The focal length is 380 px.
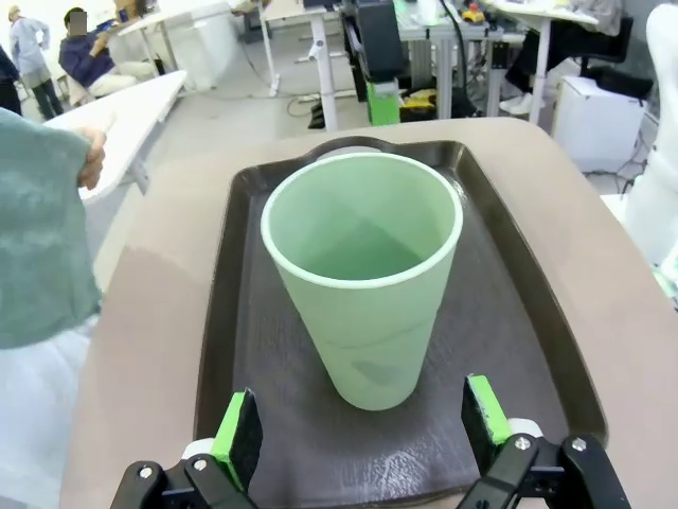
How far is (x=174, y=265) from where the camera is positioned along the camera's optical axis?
1.290 feet

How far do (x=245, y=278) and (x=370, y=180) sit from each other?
0.675 ft

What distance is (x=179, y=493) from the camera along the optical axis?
0.084 metres

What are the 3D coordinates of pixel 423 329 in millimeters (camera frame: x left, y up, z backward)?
(-42, -34, -188)

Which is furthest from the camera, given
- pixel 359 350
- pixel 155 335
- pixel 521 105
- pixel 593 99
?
pixel 521 105

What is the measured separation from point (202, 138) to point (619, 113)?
2.627m

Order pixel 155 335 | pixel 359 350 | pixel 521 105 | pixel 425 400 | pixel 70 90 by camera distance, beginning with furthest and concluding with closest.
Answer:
pixel 70 90
pixel 521 105
pixel 155 335
pixel 425 400
pixel 359 350

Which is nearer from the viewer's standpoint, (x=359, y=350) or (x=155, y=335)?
(x=359, y=350)

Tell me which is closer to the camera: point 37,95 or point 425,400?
point 425,400

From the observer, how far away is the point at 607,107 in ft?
5.120

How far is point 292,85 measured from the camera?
291.2 cm

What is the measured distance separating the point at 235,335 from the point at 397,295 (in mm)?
213

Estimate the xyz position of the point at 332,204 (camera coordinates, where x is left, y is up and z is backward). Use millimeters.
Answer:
(3, 31, -205)

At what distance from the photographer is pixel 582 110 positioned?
5.213ft

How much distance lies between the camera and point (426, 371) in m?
0.280

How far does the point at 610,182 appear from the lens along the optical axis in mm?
1787

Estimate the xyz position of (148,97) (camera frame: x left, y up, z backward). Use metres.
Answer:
(0.486, 0.421, -0.844)

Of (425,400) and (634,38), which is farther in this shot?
(634,38)

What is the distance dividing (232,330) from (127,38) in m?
3.638

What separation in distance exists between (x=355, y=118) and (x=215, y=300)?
211.9 centimetres

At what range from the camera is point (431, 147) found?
45.2cm

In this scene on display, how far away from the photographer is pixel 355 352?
7.29 inches

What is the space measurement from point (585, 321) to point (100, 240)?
7.563 feet
